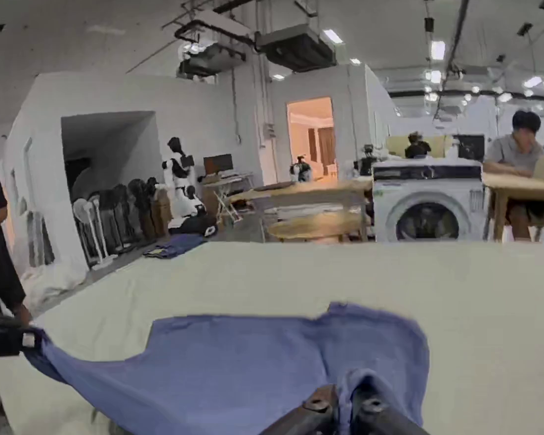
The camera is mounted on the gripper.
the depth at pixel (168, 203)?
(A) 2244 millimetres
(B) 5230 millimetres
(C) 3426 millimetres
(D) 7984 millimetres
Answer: (B) 5230 millimetres
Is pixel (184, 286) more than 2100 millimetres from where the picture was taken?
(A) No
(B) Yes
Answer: (A) No
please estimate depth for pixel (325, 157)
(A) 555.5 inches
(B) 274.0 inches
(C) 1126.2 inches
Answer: (B) 274.0 inches
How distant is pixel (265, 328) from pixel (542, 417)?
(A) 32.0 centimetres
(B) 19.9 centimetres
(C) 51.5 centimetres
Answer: (C) 51.5 centimetres
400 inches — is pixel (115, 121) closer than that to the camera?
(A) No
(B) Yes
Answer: (B) Yes
